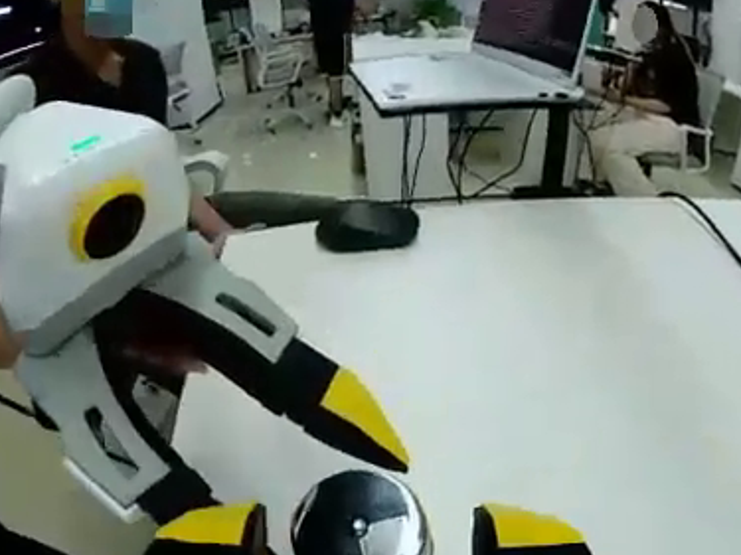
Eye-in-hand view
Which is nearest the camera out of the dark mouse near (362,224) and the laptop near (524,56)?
The dark mouse.
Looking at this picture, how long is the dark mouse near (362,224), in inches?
3.8 inches.
